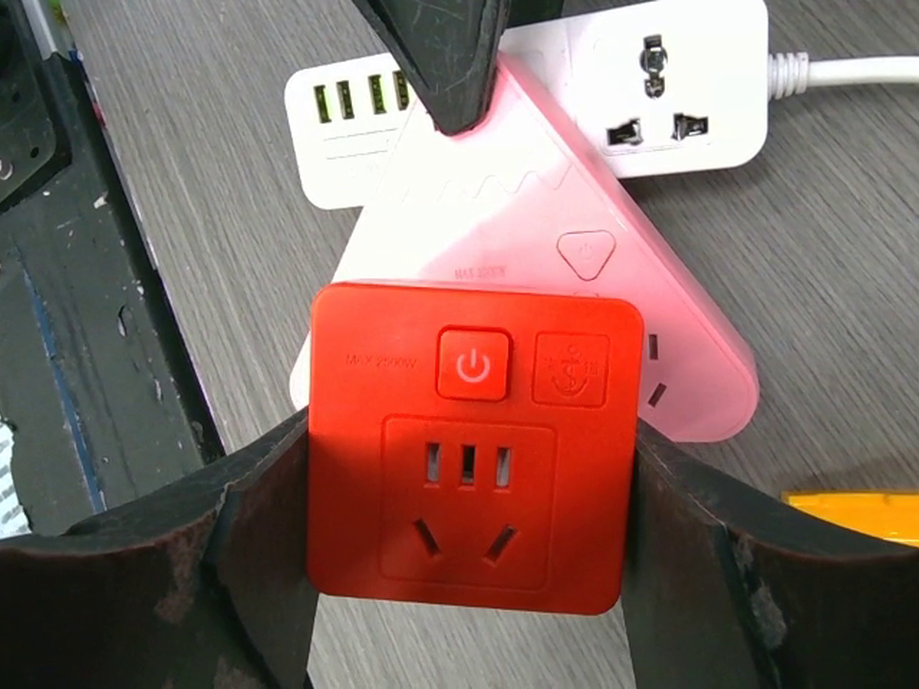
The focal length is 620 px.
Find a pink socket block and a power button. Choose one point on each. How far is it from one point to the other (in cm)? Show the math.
Pink socket block: pixel (500, 208), depth ≈ 17.6 cm
Power button: pixel (474, 350), depth ≈ 10.8 cm
Offset in the image plane ≈ 4.0 cm
Depth offset = 17.6 - 10.8 = 6.8 cm
Straight-line distance = sqrt(offset in the image plane^2 + depth offset^2) = sqrt(4.0^2 + 6.8^2) = 7.9 cm
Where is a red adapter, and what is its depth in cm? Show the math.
Pixel: (474, 401)
Opposite edges: (309, 438), (632, 458)
Apparent span = sqrt((632 - 309)^2 + (458 - 438)^2) = 324 px
Physical span ≈ 5.7 cm
Depth = focal length * physical span / apparent span = 620 * 5.7 / 324 = 10.9 cm
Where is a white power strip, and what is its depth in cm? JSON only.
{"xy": [652, 68], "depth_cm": 18.2}
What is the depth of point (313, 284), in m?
0.260
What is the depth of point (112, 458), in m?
0.282
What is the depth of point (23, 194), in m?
0.325
